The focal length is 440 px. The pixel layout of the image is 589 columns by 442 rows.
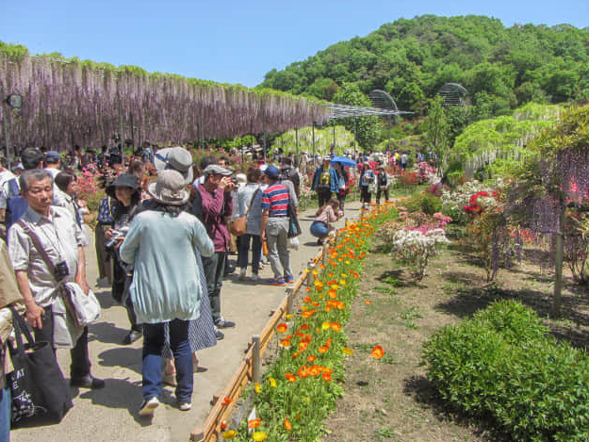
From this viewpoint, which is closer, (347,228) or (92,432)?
(92,432)

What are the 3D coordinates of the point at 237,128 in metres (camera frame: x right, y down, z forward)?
(-3.02, -4.92, 23.27)

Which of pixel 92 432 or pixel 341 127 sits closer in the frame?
pixel 92 432

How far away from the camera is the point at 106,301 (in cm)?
545

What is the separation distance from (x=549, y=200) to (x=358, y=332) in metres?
2.85

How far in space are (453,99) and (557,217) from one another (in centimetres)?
6718

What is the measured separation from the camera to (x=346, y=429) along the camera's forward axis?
3.22 metres

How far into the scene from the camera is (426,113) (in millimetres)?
79403

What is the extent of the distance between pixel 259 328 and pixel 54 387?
2288 millimetres

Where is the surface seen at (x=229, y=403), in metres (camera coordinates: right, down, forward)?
(-0.41, 1.15, 2.75)

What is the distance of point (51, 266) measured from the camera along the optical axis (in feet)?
9.49

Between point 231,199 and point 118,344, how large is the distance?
1.82m

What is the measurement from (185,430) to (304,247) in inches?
234

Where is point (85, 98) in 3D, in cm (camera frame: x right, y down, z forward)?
(-665, -390, 1386)

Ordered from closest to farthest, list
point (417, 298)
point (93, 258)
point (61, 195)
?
point (61, 195)
point (417, 298)
point (93, 258)

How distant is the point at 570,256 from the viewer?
6.48m

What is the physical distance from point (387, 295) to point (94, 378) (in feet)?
13.6

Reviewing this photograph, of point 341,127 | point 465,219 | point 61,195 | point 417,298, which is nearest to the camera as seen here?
point 61,195

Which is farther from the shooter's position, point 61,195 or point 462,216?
point 462,216

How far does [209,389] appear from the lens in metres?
3.45

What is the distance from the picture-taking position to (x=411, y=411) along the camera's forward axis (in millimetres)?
3494

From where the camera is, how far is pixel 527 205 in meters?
5.55

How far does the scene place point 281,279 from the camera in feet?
20.2
